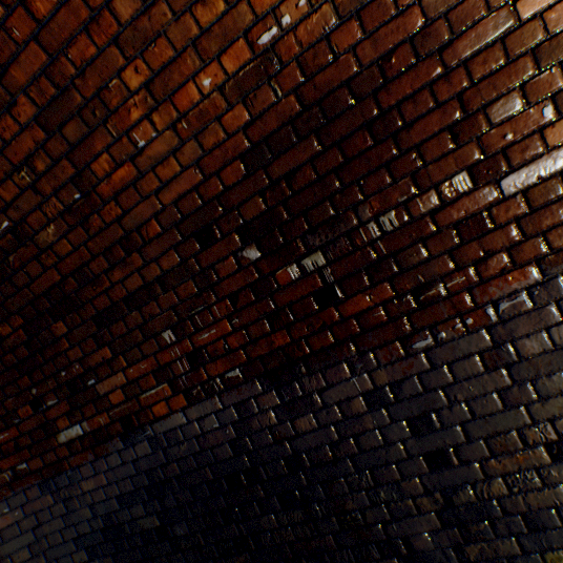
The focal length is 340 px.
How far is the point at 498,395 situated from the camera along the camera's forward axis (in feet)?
4.75

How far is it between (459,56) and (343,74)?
1.45ft

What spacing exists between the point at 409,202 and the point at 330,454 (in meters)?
1.31

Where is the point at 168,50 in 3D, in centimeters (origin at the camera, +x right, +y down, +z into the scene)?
(-48, -97, 149)

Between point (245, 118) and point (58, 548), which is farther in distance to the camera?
point (58, 548)

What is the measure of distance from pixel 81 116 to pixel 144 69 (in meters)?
0.39

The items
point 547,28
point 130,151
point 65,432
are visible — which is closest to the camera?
point 547,28

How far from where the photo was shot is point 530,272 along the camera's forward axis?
1385mm

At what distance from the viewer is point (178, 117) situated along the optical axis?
1606mm

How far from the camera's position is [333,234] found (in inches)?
63.2

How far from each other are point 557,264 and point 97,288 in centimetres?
231

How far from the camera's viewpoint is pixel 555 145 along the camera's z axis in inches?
52.2

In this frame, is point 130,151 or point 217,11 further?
point 130,151

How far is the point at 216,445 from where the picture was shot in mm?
1922

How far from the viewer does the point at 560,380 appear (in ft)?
4.50

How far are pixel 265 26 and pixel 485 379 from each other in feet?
5.77

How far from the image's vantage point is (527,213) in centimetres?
137

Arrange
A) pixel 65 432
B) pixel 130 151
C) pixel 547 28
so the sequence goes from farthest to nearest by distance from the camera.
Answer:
pixel 65 432 > pixel 130 151 > pixel 547 28

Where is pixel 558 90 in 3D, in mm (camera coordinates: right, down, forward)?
(1041, -711, 1301)

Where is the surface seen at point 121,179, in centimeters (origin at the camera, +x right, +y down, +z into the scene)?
(-82, -52, 176)

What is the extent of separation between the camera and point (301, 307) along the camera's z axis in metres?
1.69

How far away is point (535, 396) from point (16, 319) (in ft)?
9.69
